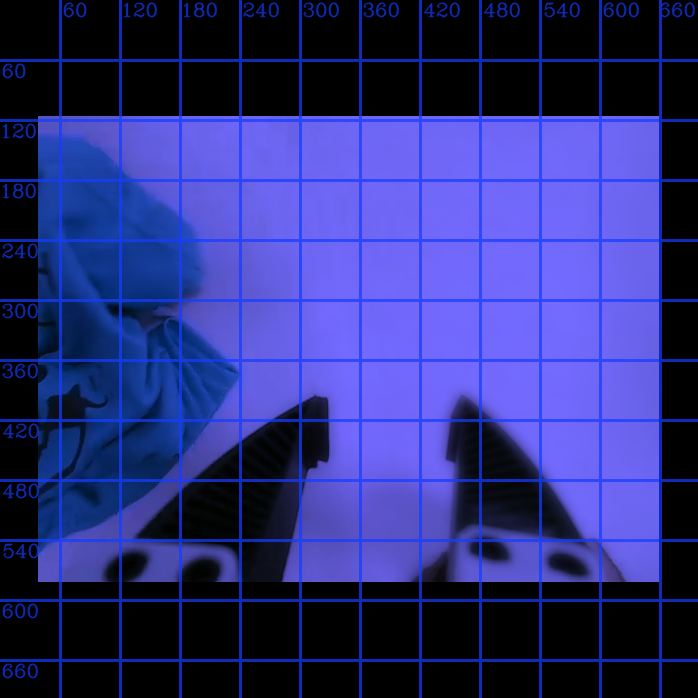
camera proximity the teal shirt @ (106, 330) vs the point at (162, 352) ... the teal shirt @ (106, 330)
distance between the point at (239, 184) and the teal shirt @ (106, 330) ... 9 cm
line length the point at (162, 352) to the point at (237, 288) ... 5 cm
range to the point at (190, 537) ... 8 cm
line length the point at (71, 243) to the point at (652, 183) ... 26 cm
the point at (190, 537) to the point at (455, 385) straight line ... 17 cm
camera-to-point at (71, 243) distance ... 19 cm
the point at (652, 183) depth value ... 20 cm
